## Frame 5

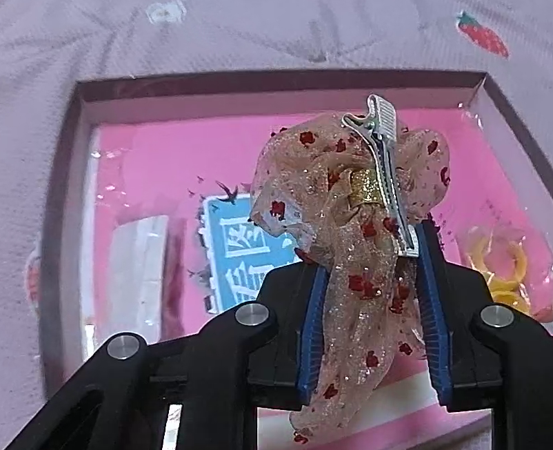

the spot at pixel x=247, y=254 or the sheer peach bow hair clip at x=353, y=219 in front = sheer peach bow hair clip at x=353, y=219
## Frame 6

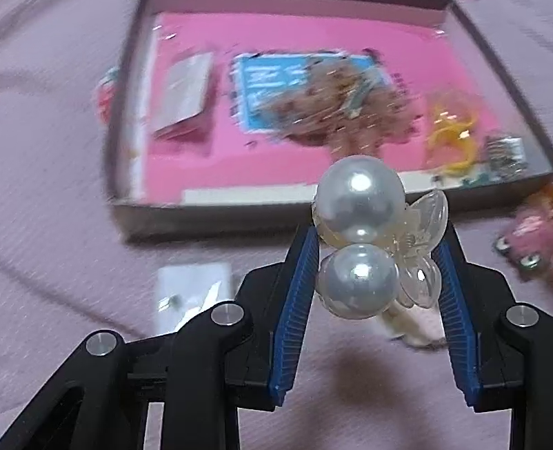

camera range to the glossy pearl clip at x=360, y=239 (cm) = 10.8
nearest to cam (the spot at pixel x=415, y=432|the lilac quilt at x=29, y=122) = spot at pixel x=415, y=432
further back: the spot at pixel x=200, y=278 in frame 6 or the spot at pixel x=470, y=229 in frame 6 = spot at pixel x=470, y=229 in frame 6
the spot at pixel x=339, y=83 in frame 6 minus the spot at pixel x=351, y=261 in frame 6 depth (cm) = 17.1
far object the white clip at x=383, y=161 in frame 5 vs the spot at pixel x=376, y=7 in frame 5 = spot at pixel x=376, y=7 in frame 5
